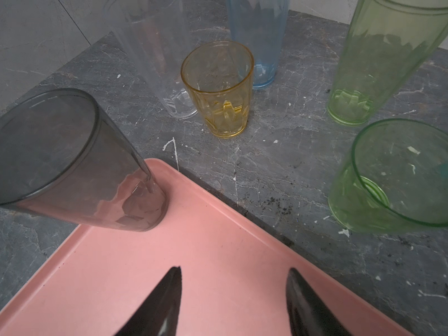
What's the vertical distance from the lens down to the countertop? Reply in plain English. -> It's 227 millimeters up.
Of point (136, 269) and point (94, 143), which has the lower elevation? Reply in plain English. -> Point (136, 269) is lower.
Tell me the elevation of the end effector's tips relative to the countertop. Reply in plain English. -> I'd estimate 121 millimeters.
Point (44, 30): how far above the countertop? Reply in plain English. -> It's 31 millimeters up.
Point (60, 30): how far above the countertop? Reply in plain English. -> It's 17 millimeters up.
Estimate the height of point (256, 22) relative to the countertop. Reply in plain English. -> Its height is 101 millimeters.
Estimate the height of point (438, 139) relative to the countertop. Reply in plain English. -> It's 87 millimeters up.
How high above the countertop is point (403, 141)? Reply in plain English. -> Its height is 74 millimeters.
